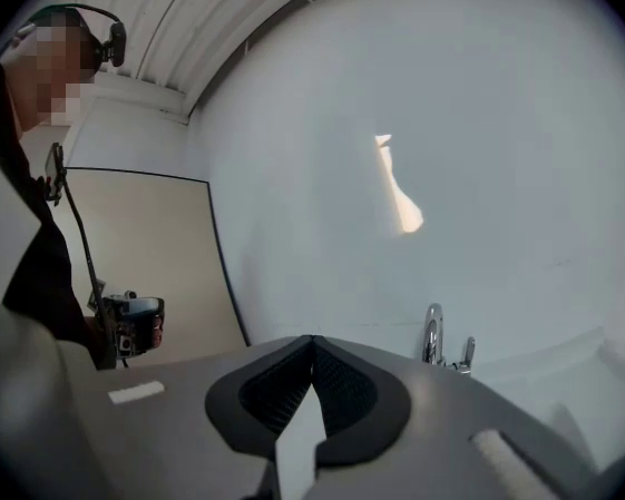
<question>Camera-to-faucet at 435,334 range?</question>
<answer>~9.9 inches</answer>
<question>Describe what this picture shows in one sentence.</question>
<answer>A wide-angle view from a gripper with black fingers shows a grey surface, a metal faucet by a pale wall, and a person wearing headphones on the left.</answer>
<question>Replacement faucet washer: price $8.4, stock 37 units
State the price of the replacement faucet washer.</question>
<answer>The replacement faucet washer costs $8.4.</answer>
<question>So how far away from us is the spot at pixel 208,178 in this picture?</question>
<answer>~37.2 inches</answer>
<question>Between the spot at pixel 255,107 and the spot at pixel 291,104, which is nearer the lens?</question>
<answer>the spot at pixel 291,104</answer>
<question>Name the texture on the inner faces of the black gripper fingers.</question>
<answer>Fine ridges</answer>
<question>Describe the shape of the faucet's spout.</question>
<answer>The spout is a tall, narrow arch that curves over at the top.</answer>
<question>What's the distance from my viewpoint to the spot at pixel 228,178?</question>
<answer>~31.9 inches</answer>
